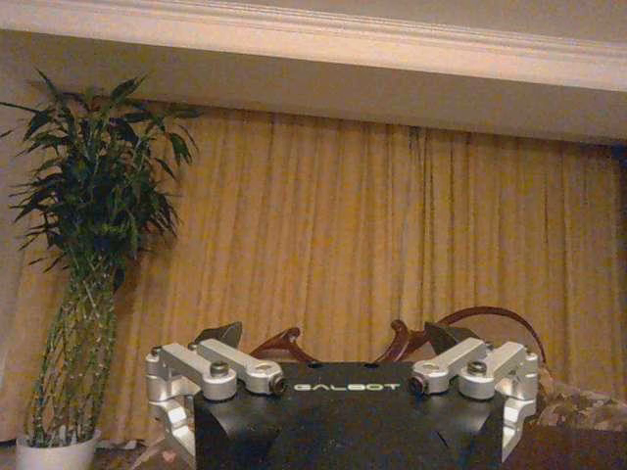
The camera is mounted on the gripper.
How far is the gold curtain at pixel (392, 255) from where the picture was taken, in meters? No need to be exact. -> I'd estimate 2.65 meters.
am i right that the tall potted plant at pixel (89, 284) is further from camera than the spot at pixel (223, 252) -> No.
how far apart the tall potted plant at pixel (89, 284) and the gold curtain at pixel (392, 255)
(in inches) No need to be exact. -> I get 71 inches.
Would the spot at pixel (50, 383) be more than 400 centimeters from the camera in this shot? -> No.
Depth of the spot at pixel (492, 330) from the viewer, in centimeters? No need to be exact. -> The spot at pixel (492, 330) sits about 205 centimeters away.
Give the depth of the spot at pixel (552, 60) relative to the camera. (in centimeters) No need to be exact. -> 205 centimeters, roughly.
